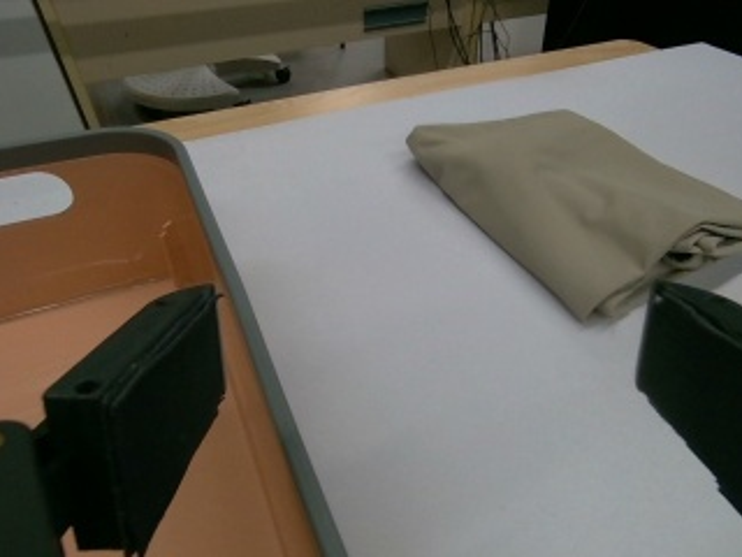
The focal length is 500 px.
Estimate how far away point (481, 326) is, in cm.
26.0
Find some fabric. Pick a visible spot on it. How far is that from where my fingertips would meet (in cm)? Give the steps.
Where the fingertips would meet: pixel (421, 307), depth ≈ 11.2 cm
Fabric: pixel (601, 219), depth ≈ 28.0 cm
Ahead = object depth - fingertip depth = 28.0 - 11.2 = 16.8 cm
Right of the fingertips ≈ 11.7 cm
Down from the fingertips ≈ -3.9 cm
Straight-line distance = sqrt(ahead^2 + right^2 + down^2) = sqrt(16.8^2 + 11.7^2 + (-3.9)^2) = 20.8 cm
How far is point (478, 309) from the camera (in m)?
0.269
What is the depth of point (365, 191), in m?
0.354
